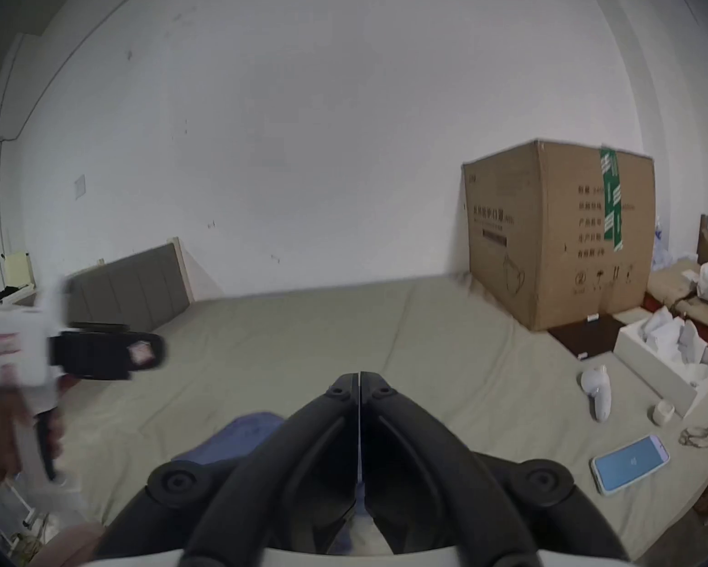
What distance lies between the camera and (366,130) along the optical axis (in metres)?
1.012

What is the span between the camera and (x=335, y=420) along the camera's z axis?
7.9cm

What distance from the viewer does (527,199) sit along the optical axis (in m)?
0.560

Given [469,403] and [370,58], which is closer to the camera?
[469,403]

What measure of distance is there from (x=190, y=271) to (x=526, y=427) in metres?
1.596

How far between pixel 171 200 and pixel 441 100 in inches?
58.66

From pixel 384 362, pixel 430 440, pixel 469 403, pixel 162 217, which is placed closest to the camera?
pixel 430 440

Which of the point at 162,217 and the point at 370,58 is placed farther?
the point at 162,217

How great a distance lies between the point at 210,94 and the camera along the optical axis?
978 mm

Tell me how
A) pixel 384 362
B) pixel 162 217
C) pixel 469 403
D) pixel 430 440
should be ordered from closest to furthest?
pixel 430 440 < pixel 469 403 < pixel 384 362 < pixel 162 217

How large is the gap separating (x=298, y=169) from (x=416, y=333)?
0.876 metres

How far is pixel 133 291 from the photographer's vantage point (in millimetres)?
893

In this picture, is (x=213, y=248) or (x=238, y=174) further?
(x=213, y=248)

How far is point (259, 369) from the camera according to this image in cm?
63.4

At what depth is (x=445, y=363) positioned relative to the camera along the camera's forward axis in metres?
0.559

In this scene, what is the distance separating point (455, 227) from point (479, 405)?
2.901 ft

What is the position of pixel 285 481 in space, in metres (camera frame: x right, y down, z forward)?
(-0.017, 0.049, 0.051)

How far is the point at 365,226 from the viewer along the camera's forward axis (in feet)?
3.782

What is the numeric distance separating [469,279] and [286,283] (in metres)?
0.865

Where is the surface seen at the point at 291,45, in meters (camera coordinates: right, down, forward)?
(-0.311, -1.147, 0.879)

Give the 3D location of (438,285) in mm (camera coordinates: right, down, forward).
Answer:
(354, 10, 1044)

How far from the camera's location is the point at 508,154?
1.967 feet

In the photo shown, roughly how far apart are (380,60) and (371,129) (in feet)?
1.187
